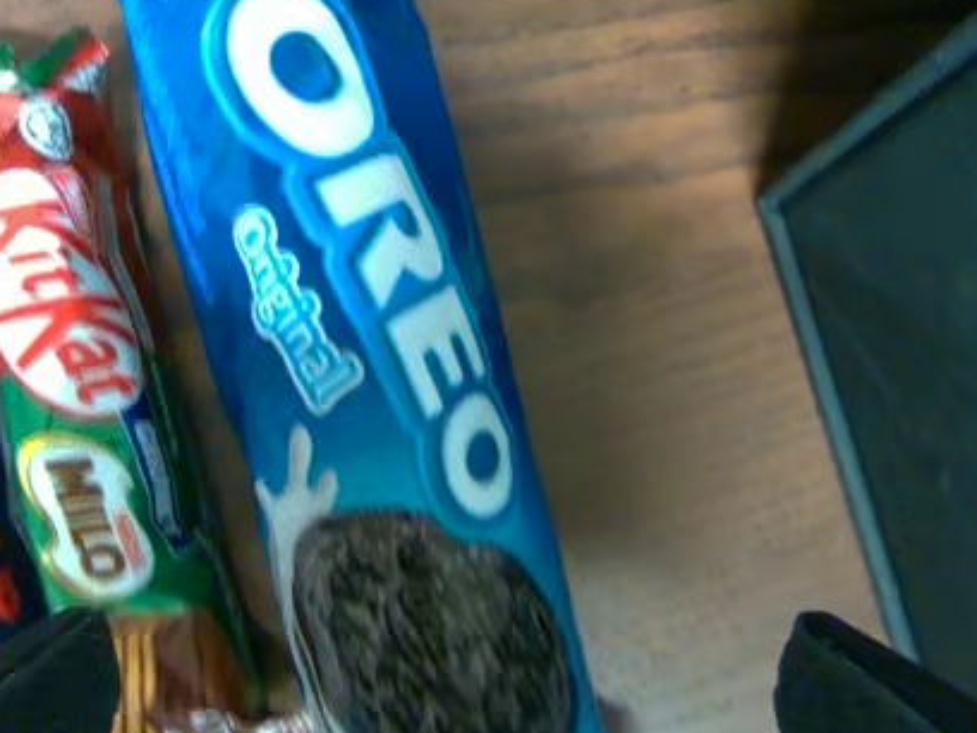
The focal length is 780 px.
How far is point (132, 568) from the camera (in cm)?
11.9
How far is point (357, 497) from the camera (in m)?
0.106
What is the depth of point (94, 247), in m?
0.126
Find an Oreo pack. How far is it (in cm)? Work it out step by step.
Location: (288, 85)
Endpoints: (227, 407), (504, 338)
Size in the image = sqrt((504 - 227)**2 + (407 - 338)**2) = 285 px
True size ~ 4.3 cm
Depth = focal length * true size / size in the image = 780 * 4.3 / 285 = 11.8 cm
